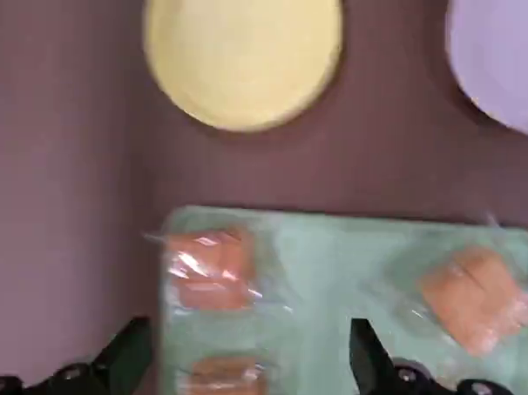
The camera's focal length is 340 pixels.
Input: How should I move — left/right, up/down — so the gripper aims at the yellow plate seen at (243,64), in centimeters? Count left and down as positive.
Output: 2.2, -17.5
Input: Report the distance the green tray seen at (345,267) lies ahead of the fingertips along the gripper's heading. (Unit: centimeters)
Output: 19.3
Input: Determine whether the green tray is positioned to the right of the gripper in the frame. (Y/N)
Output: Y.
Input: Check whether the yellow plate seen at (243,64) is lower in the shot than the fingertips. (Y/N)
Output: N.
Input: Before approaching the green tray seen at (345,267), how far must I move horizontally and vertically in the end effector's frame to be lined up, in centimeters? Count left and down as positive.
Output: -8.2, 3.0
